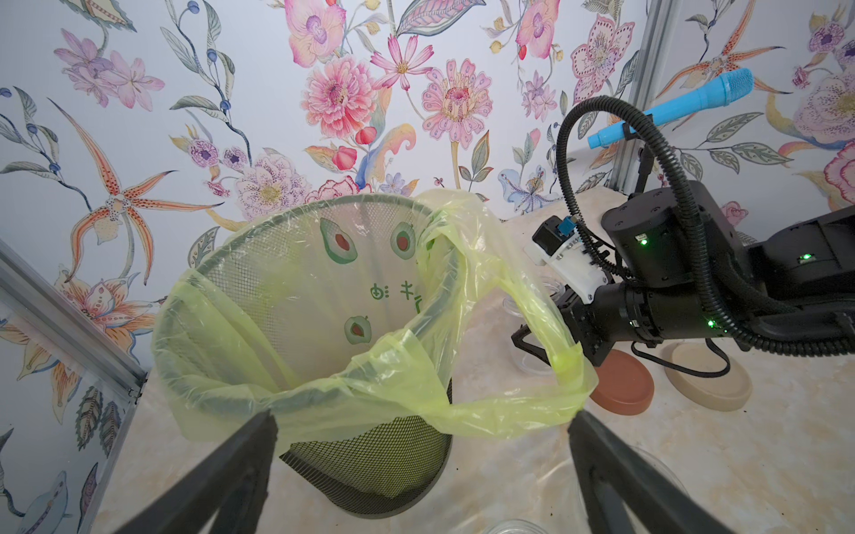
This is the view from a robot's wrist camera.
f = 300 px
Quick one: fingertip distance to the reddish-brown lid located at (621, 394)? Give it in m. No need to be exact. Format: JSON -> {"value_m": 0.39}
